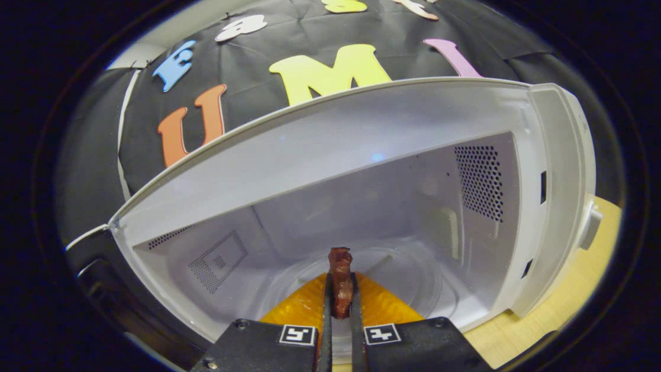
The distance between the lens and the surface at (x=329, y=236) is 332 mm.
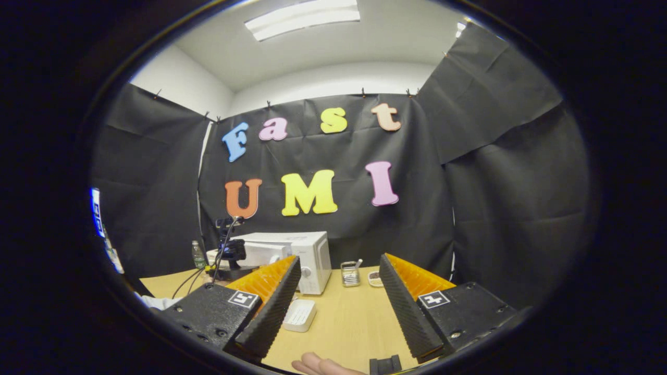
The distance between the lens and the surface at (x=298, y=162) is 1120 mm.
